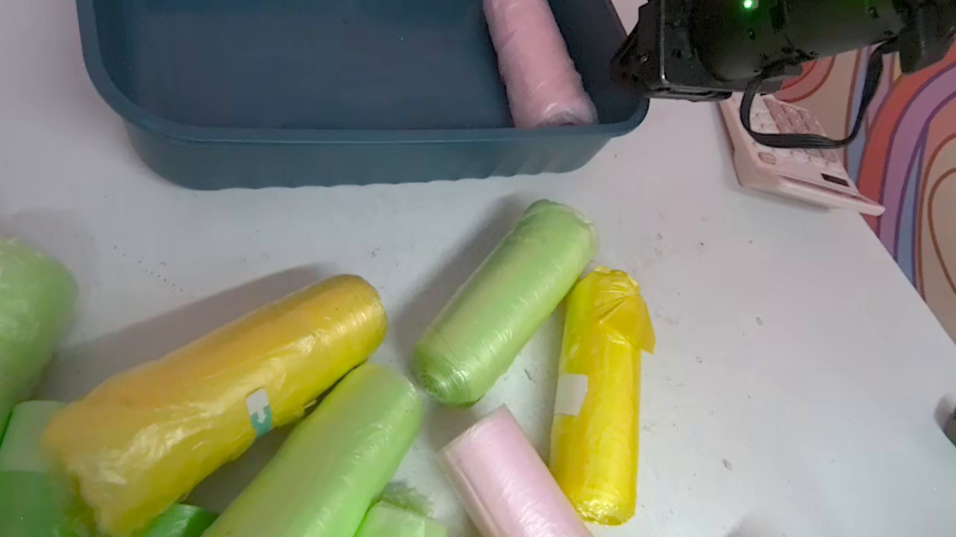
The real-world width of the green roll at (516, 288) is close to 48 mm.
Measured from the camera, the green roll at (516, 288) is 340 mm away.
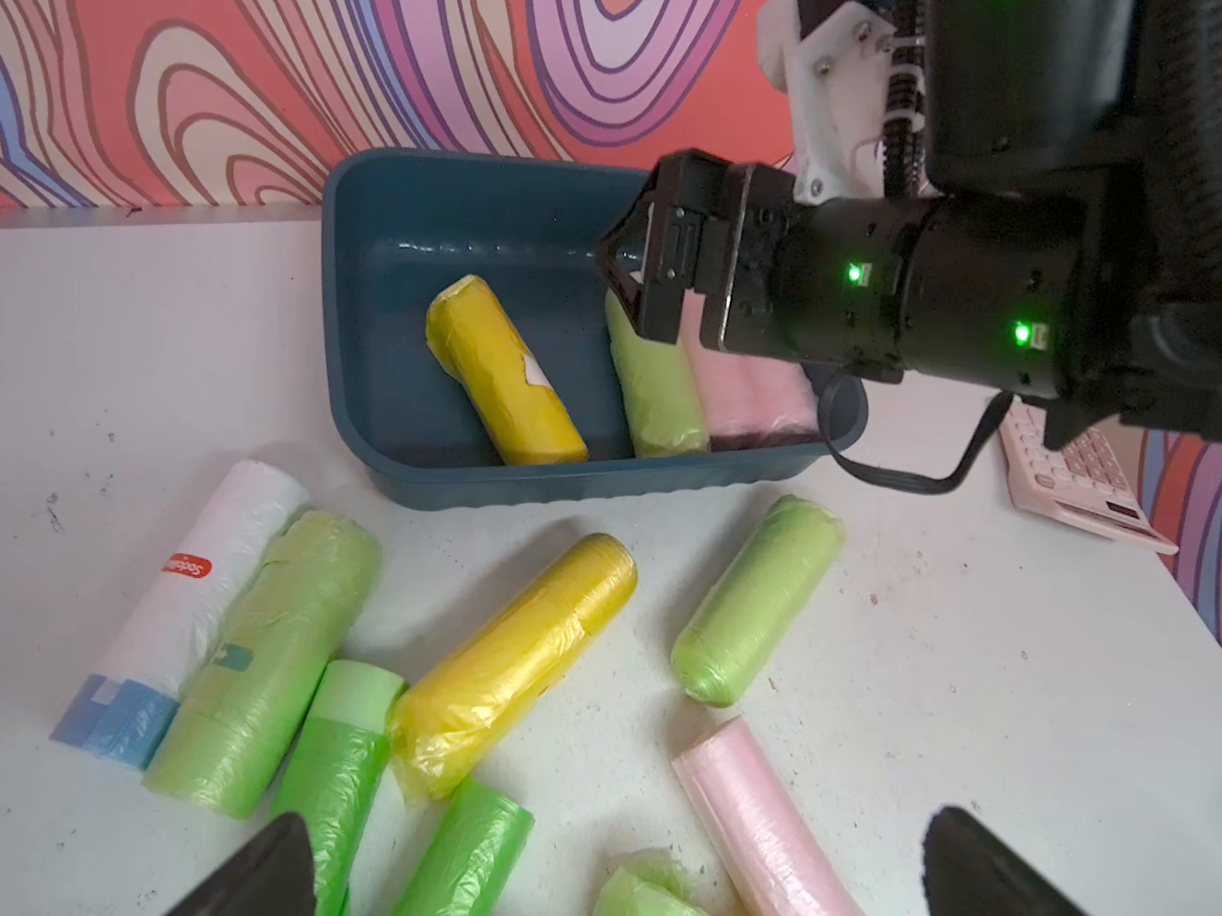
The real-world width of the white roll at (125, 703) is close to 38 mm.
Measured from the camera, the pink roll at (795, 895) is 307 mm away.
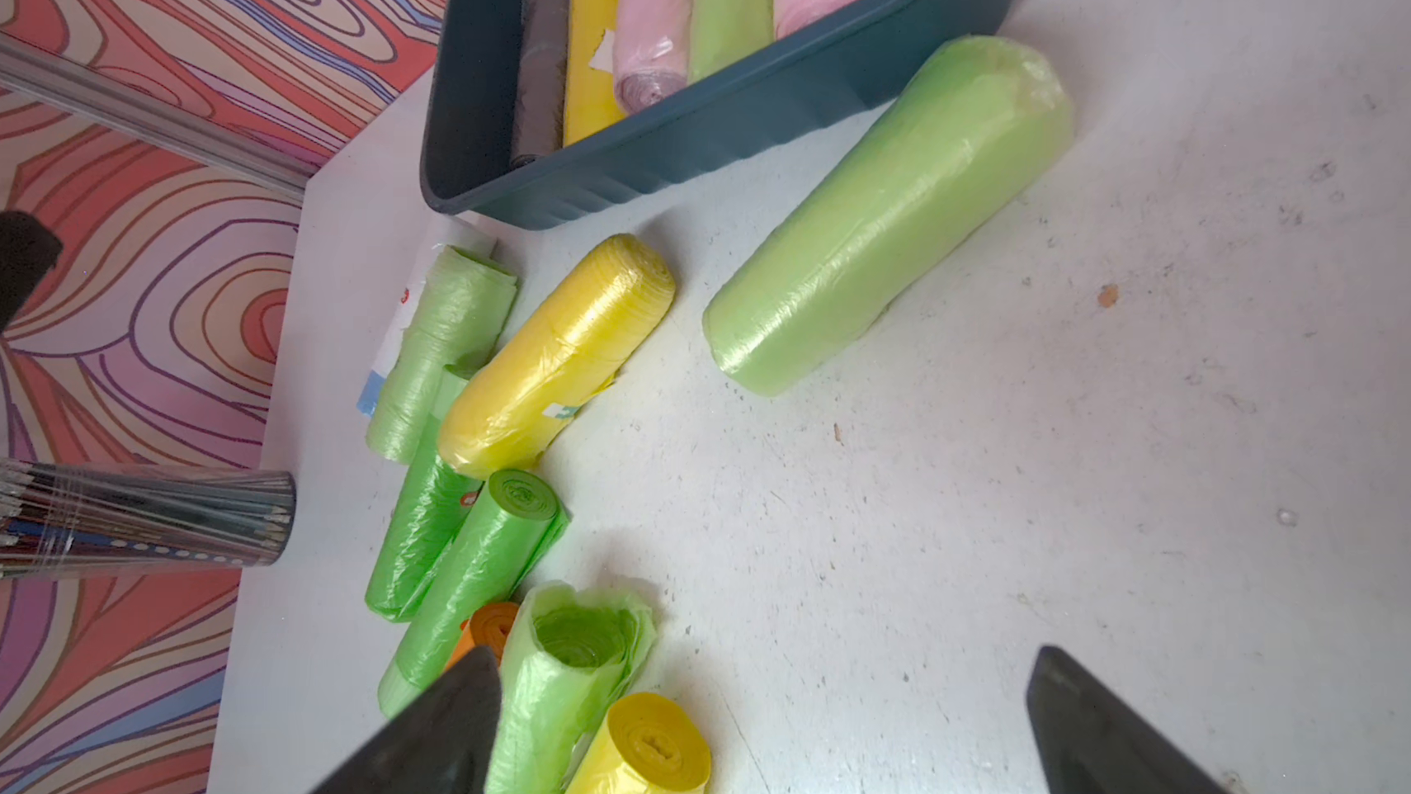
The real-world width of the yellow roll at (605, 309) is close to 49 mm.
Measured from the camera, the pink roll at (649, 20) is 284 mm away.
